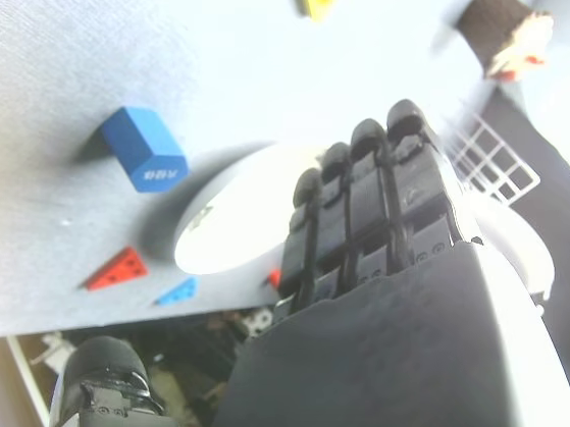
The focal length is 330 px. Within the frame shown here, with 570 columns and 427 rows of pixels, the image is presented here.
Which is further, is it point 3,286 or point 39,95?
point 3,286

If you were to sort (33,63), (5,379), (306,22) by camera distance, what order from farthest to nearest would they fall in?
(5,379) → (306,22) → (33,63)

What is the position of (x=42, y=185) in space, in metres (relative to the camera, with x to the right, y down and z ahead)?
(-0.131, -0.014, 0.198)

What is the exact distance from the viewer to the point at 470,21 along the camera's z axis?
0.299 meters

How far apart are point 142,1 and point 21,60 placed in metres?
0.053

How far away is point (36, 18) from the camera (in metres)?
0.138

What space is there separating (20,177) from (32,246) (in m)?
0.064

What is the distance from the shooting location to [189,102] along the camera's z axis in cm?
21.0

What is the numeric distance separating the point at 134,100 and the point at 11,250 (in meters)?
0.126

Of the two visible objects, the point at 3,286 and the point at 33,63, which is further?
the point at 3,286

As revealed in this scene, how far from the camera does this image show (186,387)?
2098 millimetres

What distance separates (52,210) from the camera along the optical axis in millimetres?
217

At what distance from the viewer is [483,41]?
0.955 ft

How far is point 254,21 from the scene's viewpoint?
193 millimetres

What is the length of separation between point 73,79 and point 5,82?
0.025 metres

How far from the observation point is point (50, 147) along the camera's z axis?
183mm

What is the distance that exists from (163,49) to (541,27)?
11.78 inches

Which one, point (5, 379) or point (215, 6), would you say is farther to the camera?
point (5, 379)

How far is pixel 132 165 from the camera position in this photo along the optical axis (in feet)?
0.578

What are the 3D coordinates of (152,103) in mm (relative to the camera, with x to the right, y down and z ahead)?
(-71, -59, 196)

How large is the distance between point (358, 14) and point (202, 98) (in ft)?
0.390

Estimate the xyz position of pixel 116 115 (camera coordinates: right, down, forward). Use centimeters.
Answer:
(-8.5, -4.9, 18.6)

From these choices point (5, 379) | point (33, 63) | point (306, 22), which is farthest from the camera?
point (5, 379)
